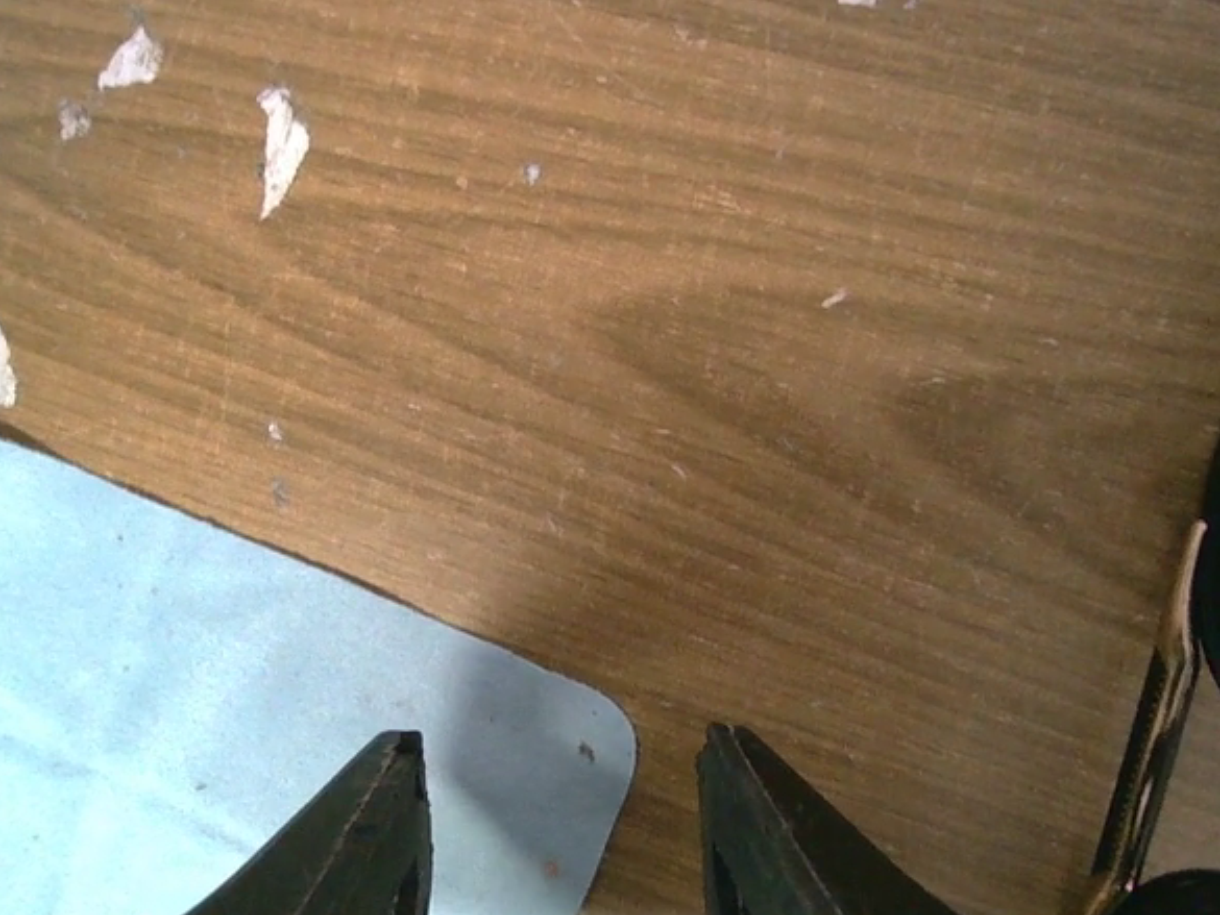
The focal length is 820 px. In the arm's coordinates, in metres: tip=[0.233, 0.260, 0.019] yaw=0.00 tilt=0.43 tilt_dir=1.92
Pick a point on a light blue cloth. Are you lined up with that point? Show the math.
Light blue cloth: at (128, 684)
Going straight down, the gripper lands at: (574, 749)
Error right in the image: about -0.062 m
Error up in the image: about 0.006 m
Image right, in the arm's axes = (cos(yaw), sin(yaw)) = (cos(0.00), sin(0.00)) = (1.000, 0.000)
Image up, in the arm's axes = (-sin(yaw), cos(yaw)) = (0.000, 1.000)
Move = error right * image right + error up * image up = -0.062 * (1.000, 0.000) + 0.006 * (0.000, 1.000) = (-0.062, 0.006) m
Target = tip + move = (0.233, 0.260) + (-0.062, 0.006) = (0.171, 0.266) m
Length of the move = sqrt((-0.062)^2 + 0.006^2) = 0.062 m
Lined up (within 0.02 m)? 0.062 >= 0.02, so no
